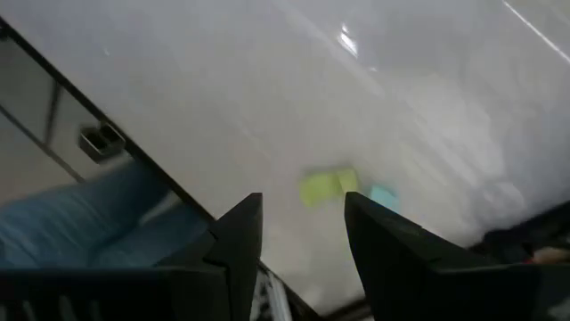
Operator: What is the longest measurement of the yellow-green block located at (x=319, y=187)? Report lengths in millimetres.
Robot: About 47mm.
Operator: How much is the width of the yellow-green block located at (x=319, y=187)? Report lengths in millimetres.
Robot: About 32mm.
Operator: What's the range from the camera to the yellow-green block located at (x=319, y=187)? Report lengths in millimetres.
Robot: About 329mm.
